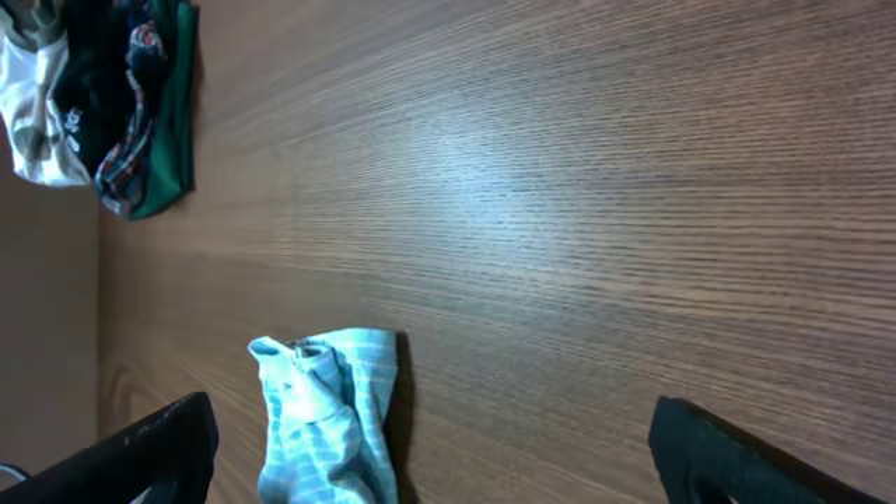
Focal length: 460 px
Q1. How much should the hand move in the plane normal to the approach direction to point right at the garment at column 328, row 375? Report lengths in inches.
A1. Left by 3.0 in; down by 5.0 in.

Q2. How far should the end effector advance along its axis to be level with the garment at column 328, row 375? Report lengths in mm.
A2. Approximately 163 mm.

